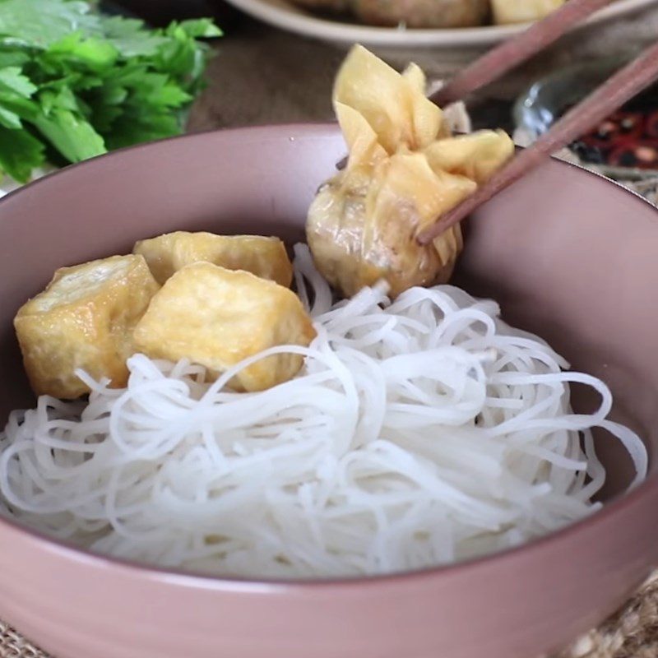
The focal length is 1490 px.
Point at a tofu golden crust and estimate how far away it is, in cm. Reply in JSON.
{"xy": [226, 323], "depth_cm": 34.8}
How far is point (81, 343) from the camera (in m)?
0.354
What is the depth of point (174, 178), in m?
0.399
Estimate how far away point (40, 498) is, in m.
0.342
